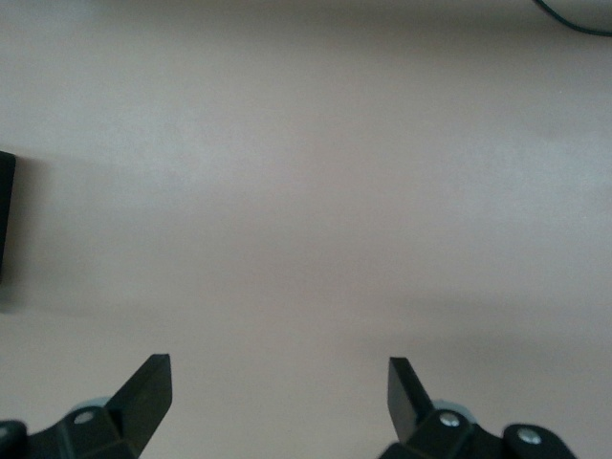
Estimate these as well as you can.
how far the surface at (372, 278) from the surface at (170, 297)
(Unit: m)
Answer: 0.319 m.
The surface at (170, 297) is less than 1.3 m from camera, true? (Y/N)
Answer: Y.
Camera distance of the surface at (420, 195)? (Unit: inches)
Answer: 22.2 in.
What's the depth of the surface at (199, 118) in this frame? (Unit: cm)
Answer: 56.4 cm.
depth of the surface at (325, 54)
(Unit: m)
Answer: 0.553 m.
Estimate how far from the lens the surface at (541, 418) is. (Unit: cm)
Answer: 58.2 cm.
